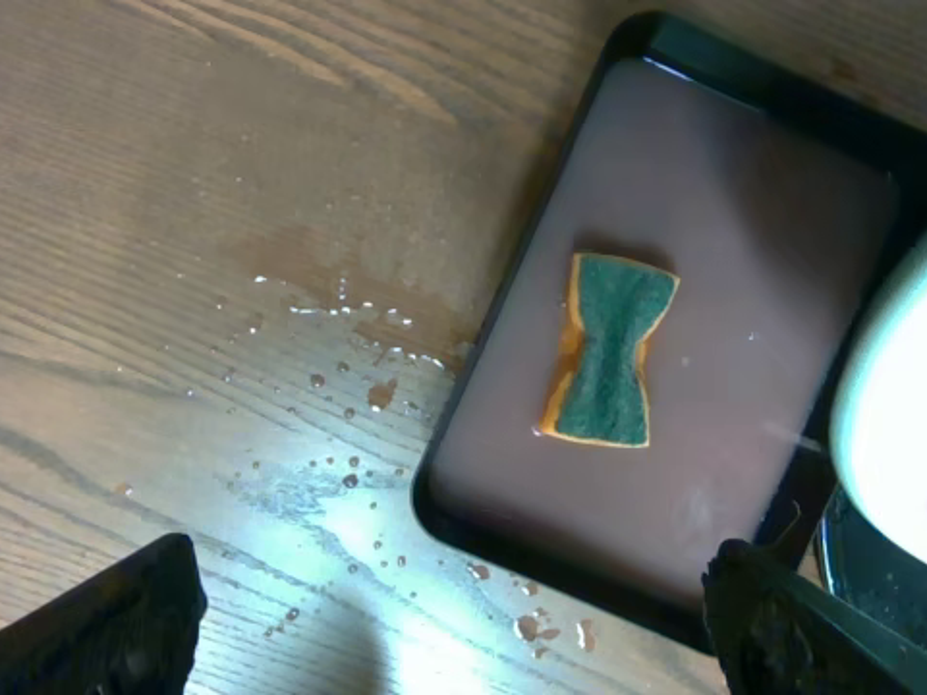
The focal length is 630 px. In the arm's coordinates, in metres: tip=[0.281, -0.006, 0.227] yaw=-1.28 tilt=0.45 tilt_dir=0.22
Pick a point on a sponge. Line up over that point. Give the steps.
Sponge: pixel (618, 296)
Spot straight below the gripper: (436, 407)
Gap right in the picture: about 0.087 m
Gap up in the picture: about 0.058 m
Picture right, in the arm's axes = (cos(yaw), sin(yaw)) = (cos(-1.28), sin(-1.28)) = (0.287, -0.958)
Picture up, in the arm's axes = (-sin(yaw), cos(yaw)) = (0.958, 0.287)
Move = gap right * picture right + gap up * picture up = 0.087 * (0.287, -0.958) + 0.058 * (0.958, 0.287) = (0.081, -0.067) m
New position = tip + move = (0.281, -0.006) + (0.081, -0.067) = (0.362, -0.073) m
Distance to move = sqrt(0.081^2 + (-0.067)^2) = 0.105 m
Lined up to begin with (within 0.02 m)? 0.105 >= 0.02, so no
